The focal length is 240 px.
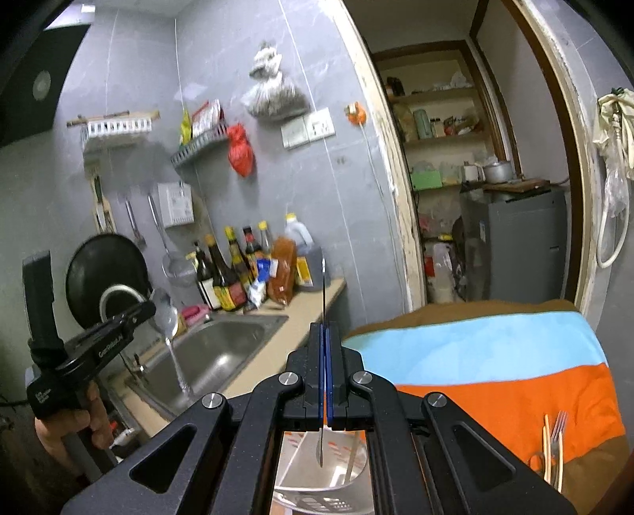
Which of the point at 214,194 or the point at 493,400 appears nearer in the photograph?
the point at 493,400

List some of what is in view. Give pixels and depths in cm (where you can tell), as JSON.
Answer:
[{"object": "spoon", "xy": [169, 317], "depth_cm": 22.2}, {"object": "striped cloth", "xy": [495, 357], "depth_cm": 29.8}, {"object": "white container", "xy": [317, 468]}, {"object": "fork", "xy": [555, 434]}]

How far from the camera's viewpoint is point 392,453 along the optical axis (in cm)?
4.6

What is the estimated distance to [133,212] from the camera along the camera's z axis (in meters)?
0.644

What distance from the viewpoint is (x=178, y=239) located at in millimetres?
813

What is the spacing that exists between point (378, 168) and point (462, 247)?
3.723ft

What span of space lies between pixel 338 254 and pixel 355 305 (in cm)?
19.3

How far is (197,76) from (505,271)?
1648mm

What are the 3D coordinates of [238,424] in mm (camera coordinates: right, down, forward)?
(-25, 50, 62)

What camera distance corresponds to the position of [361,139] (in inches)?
24.73

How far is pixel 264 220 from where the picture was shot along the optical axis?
2.809ft

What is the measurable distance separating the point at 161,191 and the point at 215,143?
0.264 metres

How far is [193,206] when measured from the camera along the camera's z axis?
873mm

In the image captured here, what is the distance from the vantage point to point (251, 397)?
6.8 cm

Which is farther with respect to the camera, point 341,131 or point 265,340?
point 341,131

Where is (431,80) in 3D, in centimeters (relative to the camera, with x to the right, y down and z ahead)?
(92.2, -153.1, 139.9)

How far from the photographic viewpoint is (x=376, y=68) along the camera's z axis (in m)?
0.594

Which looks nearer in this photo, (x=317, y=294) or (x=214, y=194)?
(x=317, y=294)
